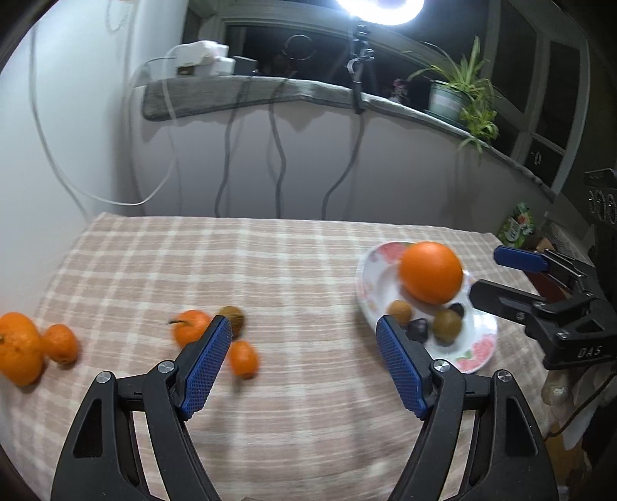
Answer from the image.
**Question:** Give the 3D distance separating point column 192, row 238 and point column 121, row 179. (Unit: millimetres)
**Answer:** approximately 280 millimetres

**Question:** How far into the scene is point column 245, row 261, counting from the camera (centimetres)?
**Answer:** approximately 25.7 centimetres

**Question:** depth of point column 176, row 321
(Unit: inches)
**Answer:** approximately 6.0 inches

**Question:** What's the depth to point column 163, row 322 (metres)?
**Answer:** approximately 0.182 metres

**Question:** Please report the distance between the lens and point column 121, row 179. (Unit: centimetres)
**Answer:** approximately 35.5 centimetres

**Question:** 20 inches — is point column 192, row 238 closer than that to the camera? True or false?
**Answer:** true

